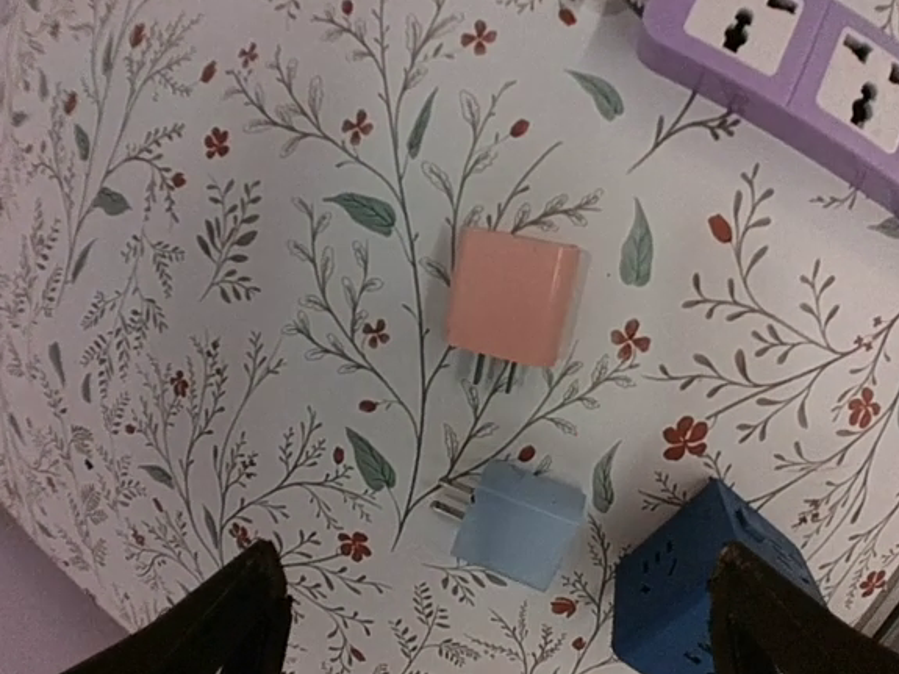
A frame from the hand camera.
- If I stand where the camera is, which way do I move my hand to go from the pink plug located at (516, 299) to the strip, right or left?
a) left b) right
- b) right
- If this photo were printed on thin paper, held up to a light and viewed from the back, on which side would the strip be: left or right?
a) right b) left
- b) left
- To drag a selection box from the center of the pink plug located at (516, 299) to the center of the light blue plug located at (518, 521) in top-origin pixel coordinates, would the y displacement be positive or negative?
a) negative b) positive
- b) positive
